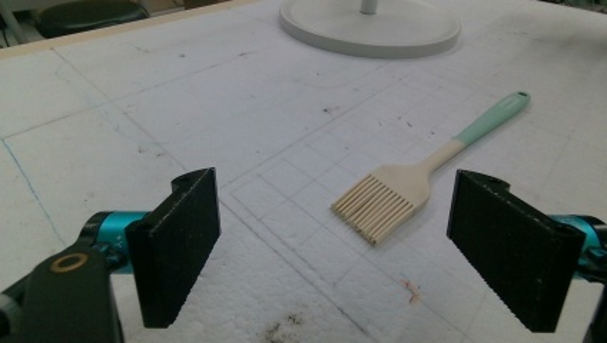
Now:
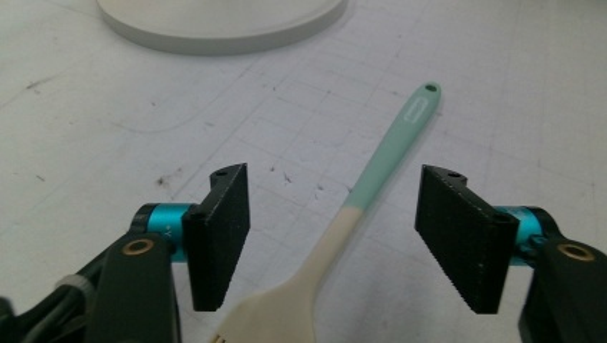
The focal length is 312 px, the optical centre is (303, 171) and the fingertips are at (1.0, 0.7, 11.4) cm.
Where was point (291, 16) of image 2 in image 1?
[416, 40]
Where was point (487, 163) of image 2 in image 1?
[564, 144]
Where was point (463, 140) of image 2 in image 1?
[545, 128]
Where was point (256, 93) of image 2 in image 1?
[388, 79]
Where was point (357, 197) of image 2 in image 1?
[459, 140]
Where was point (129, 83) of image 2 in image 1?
[301, 61]
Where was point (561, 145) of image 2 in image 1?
out of view
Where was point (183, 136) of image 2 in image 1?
[339, 92]
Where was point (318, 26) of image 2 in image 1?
[434, 50]
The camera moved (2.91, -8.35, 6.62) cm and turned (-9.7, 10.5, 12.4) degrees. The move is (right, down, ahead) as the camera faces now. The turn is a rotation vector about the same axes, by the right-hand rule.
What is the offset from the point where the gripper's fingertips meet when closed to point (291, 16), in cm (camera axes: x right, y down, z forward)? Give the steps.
In image 1: (416, 40)
Lens distortion: small
Corrected for the turn = (416, 40) rotated by (9.7, -10.5, -12.4) degrees = (325, -37)
Disparity in y = -37 - 16 = -53 px
Pixels from centre = -37 - 171 = -208 px
Depth = (focal length × move down - pixels from centre × move ahead) / disparity = (312 × (-8.35) - (-208) × 6.62) / (-53) = (-2605.2 - (-1376.96)) / (-53) = -1228.24 / (-53) = 23.2 cm
Right of the camera ≈ -0.9 cm
Down from the camera ≈ -11.7 cm
Offset = (right, down, depth) - fingertips = (-0.9, -11.7, 23.2) - (1.0, 0.7, 11.4) = (-1.9, -12.4, 11.8) cm
Between the fingers? no
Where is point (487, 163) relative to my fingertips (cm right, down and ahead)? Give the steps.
In image 1: (564, 144)
Lens distortion: small
Corrected for the turn = (564, 144) rotated by (9.7, -10.5, -12.4) degrees = (472, 50)
Disparity in y = 50 - 163 = -113 px
Pixels from centre = 50 - 171 = -121 px
Depth = (focal length × move down - pixels from centre × move ahead) / disparity = (312 × (-8.35) - (-121) × 6.62) / (-113) = (-2605.2 - (-801.02)) / (-113) = -1804.18 / (-113) = 16.0 cm
Right of the camera = (x - centre x) × depth / focal length = (487 - 303) × 16.0 / 312 = 9.4 cm
Down from the camera = (y - centre y) × depth / focal length = (163 - 171) × 16.0 / 312 = -0.4 cm
Offset = (right, down, depth) - fingertips = (9.4, -0.4, 16.0) - (1.0, 0.7, 11.4) = (8.4, -1.1, 4.6) cm
Between the fingers? no
